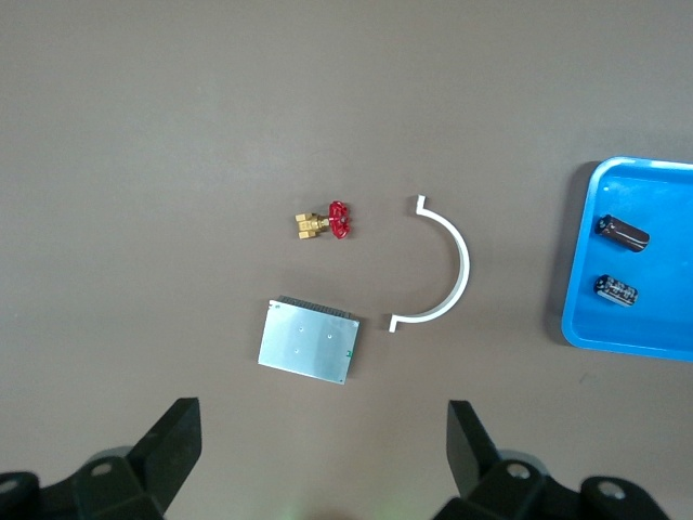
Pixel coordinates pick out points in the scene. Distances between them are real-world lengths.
From point (509,309) to point (382,234) it is 21.6 cm.
The scene depth at point (285,70) is 57.9 cm.
The z-distance from the camera to point (382,234) is 60.7 cm.
The nearer to the camera, of point (390,88) and point (190,418), is point (190,418).
By my estimate, point (509,309) is 61.3 cm from the camera.
Checking point (416,155) against point (301,492), the farther from the camera turns out to be point (301,492).
Point (390,88) and point (285,70) sit about 14.7 cm from each other.
